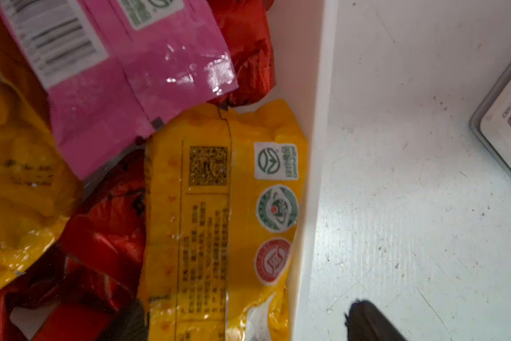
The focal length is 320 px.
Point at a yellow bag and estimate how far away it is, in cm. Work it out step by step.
Location: (227, 171)
Opposite edges: (144, 260), (288, 268)
Size in the image = sqrt((288 - 144)^2 + (268 - 260)^2) = 144 px
Actual size ≈ 4.7 cm
Distance from the camera = focal length * actual size / size in the image = 320 * 4.7 / 144 = 10.4 cm
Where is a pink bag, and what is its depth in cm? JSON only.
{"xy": [103, 5], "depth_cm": 8.1}
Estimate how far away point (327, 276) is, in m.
0.21
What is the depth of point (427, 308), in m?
0.23
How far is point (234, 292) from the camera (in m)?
0.10
